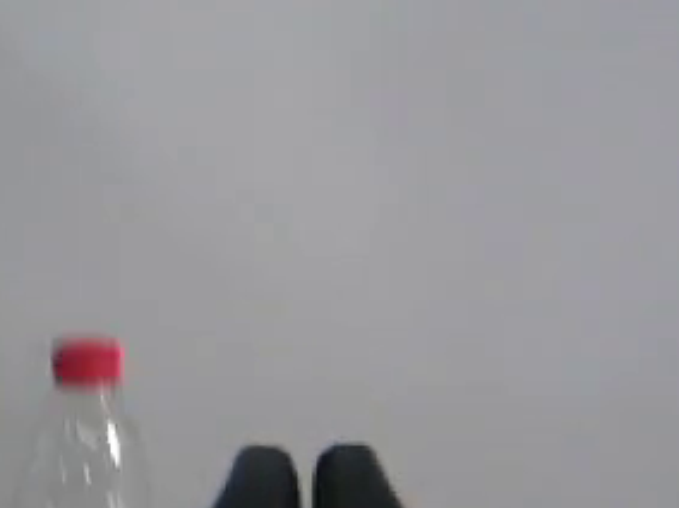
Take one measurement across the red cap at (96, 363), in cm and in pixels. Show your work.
Actual span ~ 3.2 cm
Opposite edges: (53, 363), (121, 363)
Span in the image = 121 - 53 = 68 px
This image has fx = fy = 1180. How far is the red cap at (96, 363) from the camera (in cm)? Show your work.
Distance = focal length * actual span / span in the image = 1180 * 3.2 / 68 = 55.5 cm
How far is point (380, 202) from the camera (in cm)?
66.9
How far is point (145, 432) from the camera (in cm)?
69.6
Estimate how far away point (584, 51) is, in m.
0.651
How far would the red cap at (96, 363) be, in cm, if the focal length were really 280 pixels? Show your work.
Distance = focal length * actual span / span in the image = 280 * 3.2 / 68 = 13.2 cm
